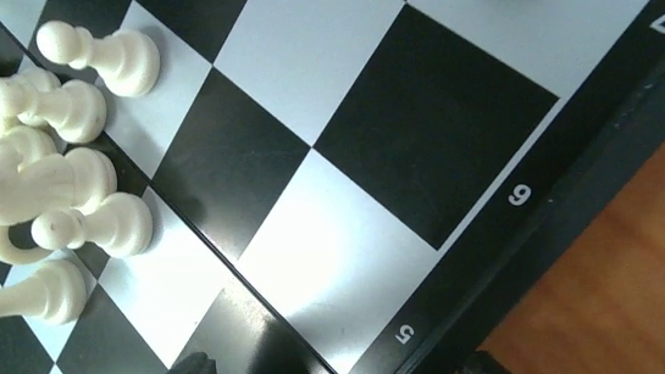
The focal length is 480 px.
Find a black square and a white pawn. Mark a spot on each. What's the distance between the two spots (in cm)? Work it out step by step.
Black square: pixel (434, 117), depth ~ 8.8 cm
White pawn: pixel (117, 227), depth ~ 11.2 cm
Offset across the image ~ 7.3 cm
Depth offset = 11.2 - 8.8 = 2.4 cm
Distance = sqrt(offset across the image**2 + depth offset**2) = sqrt(7.3**2 + 2.4**2) = 7.7 cm
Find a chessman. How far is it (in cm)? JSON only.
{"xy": [15, 178], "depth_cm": 11.1}
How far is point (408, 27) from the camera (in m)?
0.091
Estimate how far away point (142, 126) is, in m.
0.120
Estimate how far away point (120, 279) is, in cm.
12.3
